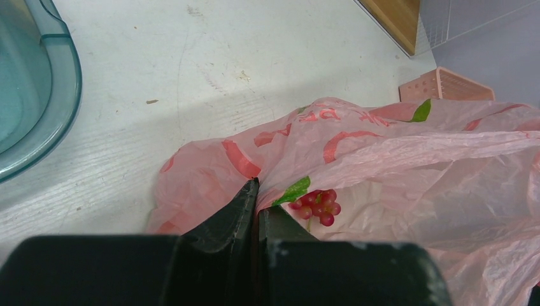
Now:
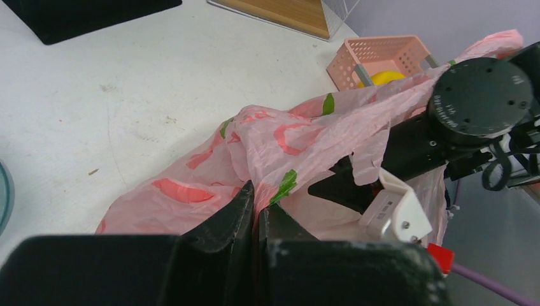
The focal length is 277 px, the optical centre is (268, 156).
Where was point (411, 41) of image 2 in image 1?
[485, 93]
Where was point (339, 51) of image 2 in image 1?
[424, 75]
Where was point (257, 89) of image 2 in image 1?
[333, 79]
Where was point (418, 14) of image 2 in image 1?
[507, 71]
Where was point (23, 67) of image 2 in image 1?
out of view
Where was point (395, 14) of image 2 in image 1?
[483, 60]
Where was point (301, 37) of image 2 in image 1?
[388, 42]
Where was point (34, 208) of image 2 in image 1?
[79, 118]
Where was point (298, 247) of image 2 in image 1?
on the gripper
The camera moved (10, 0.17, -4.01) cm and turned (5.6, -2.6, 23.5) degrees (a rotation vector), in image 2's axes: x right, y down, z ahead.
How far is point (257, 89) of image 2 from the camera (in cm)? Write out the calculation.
Same point in image 1: (333, 79)
Lens distortion: small
Without the rotation = (333, 79) rotated by (-5.6, 2.6, -23.5) degrees = (314, 85)
Parallax in x = 314 - 257 = 57 px
Pixels from centre = 314 - 268 = 46 px
Depth = (focal length * move right - pixels from centre * move ahead) / parallax = (277 * 10 - 46 * (-4.01)) / 57 = (2770 - (-184.46)) / 57 = 2954.46 / 57 = 51.8 cm
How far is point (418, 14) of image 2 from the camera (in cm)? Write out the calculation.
Same point in image 1: (507, 71)
Lens distortion: small
Without the rotation = (507, 71) rotated by (-5.6, 2.6, -23.5) degrees = (470, 7)
Parallax in x = 470 - 418 = 52 px
Pixels from centre = 470 - 268 = 202 px
Depth = (focal length * move right - pixels from centre * move ahead) / parallax = (277 * 10 - 202 * (-4.01)) / 52 = (2770 - (-810.02)) / 52 = 3580.02 / 52 = 68.8 cm
